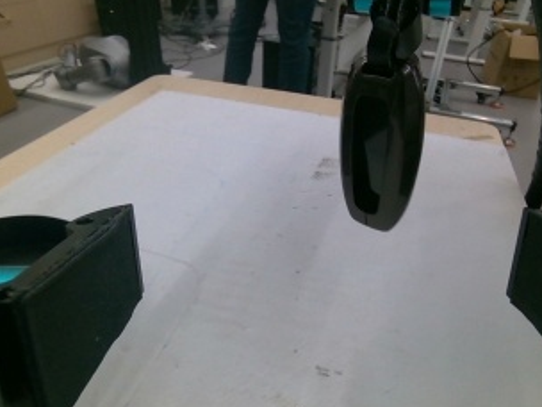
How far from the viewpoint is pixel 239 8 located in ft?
5.48

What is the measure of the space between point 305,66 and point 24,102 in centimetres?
155.8

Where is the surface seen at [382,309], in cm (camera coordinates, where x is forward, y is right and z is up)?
(27.9, 8.1, -7.7)

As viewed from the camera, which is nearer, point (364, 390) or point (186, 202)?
point (364, 390)

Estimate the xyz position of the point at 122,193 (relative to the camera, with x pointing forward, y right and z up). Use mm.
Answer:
(386, -146, 10)

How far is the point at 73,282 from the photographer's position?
0.216 feet

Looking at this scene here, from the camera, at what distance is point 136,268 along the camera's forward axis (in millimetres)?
91

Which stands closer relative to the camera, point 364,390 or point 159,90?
point 364,390

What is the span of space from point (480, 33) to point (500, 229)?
3.07 meters

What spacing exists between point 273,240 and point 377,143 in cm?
18.4

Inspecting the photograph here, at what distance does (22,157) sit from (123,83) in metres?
1.86

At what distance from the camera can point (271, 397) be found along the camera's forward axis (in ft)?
0.74

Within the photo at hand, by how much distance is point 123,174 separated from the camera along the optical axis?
1.364 ft

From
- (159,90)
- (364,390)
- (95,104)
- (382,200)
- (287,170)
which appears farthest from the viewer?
(95,104)

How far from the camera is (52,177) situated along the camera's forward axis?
40.6 cm

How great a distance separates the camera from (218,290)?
29.1 cm

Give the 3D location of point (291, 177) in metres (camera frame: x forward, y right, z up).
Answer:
(0.418, 0.022, 0.028)

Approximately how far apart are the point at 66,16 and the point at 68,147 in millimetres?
2734

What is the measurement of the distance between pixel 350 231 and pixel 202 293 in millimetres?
143

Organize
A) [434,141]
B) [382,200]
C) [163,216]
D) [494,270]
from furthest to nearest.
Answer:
[434,141]
[163,216]
[494,270]
[382,200]

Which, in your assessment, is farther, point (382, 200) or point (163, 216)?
point (163, 216)

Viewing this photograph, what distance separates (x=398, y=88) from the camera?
0.512 feet

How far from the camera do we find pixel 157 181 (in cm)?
40.5
